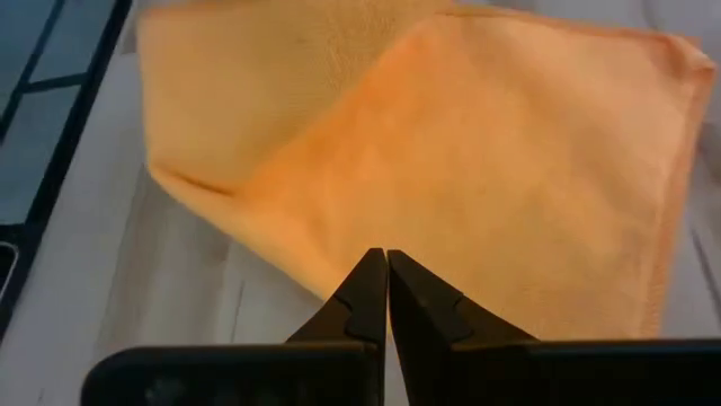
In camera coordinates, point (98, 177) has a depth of 9.8 inches.
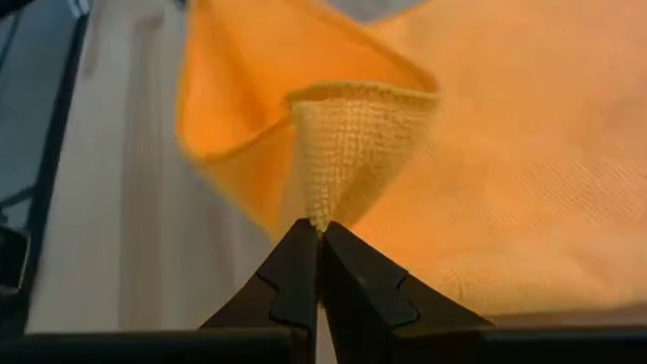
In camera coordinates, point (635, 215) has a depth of 6.7 inches.
